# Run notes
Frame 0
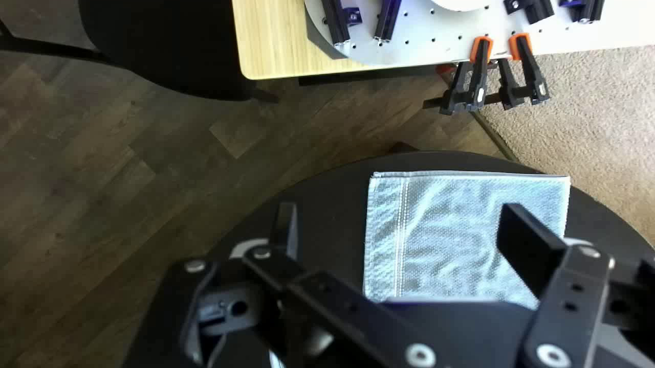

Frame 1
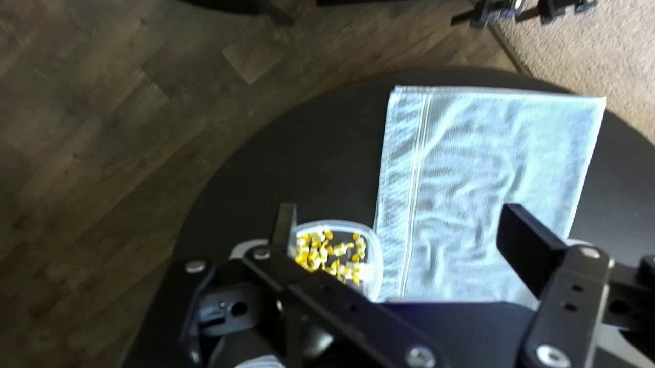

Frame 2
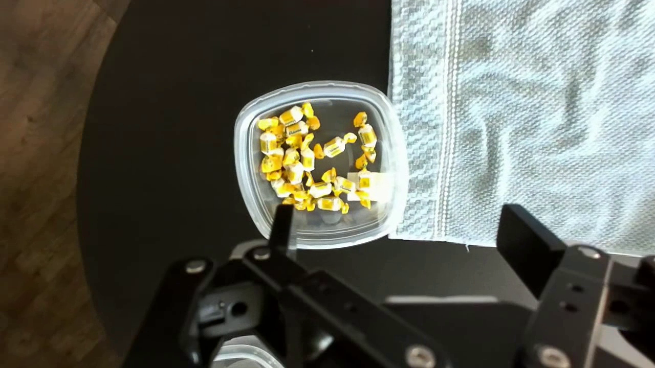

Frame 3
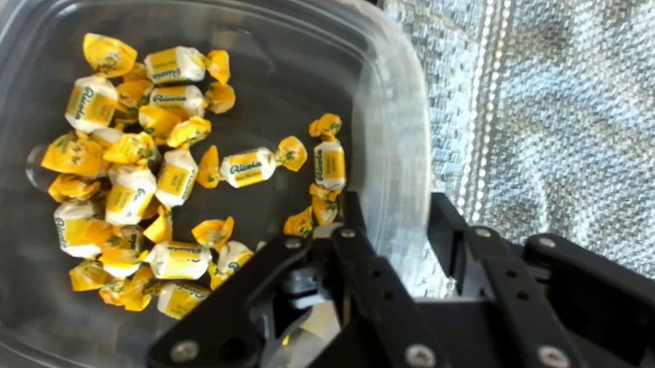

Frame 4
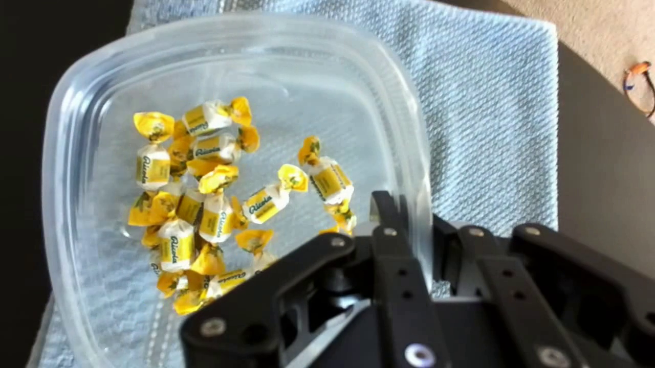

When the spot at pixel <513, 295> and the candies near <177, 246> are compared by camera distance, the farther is the candies near <177, 246>.
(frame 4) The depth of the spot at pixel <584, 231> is 0.31 m.
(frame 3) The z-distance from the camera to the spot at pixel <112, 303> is 0.17 m.
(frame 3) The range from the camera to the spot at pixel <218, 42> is 0.17 m.
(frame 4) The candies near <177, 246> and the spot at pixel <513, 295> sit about 0.15 m from each other.
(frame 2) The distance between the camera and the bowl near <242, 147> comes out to 0.38 m.
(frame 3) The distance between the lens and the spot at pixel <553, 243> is 0.12 m.
